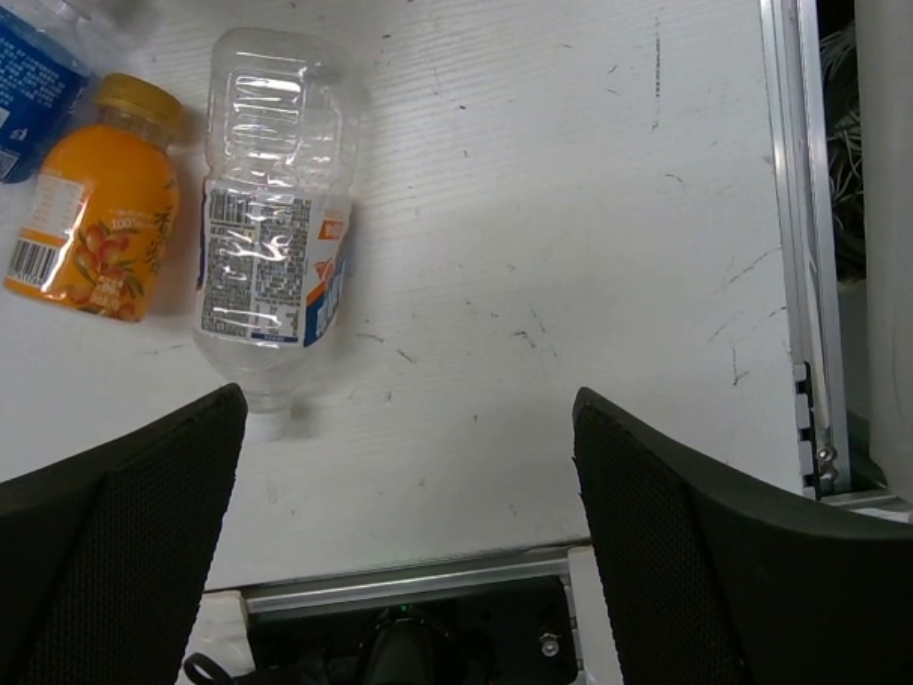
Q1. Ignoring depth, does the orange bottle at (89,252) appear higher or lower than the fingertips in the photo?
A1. Higher.

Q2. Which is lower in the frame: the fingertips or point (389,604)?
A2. Point (389,604).

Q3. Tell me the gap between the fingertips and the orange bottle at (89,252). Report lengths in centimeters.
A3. 20.4 cm.

